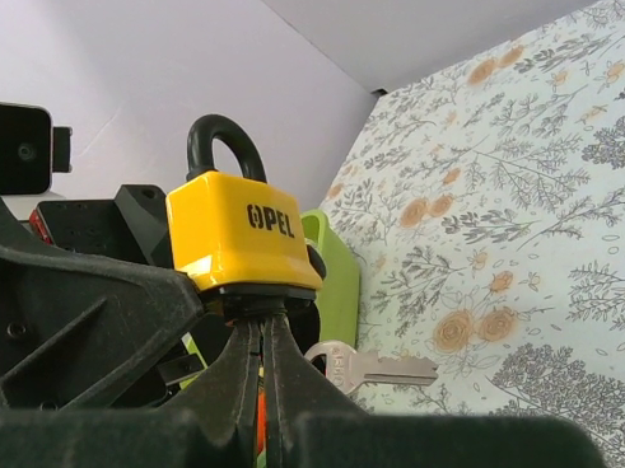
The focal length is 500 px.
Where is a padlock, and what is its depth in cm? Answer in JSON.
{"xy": [236, 227], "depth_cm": 14.0}
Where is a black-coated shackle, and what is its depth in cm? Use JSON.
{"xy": [210, 127], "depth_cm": 15.6}
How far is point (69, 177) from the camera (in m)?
0.690
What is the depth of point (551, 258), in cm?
37.1
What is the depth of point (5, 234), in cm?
16.9
